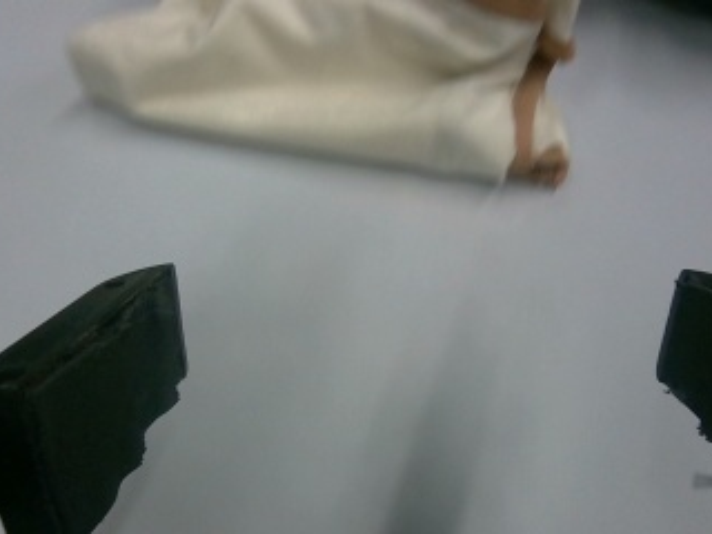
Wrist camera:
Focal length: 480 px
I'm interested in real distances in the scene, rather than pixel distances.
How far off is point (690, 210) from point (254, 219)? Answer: about 19.3 cm
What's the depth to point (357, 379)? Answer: about 17.0 cm
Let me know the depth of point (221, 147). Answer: about 22.8 cm
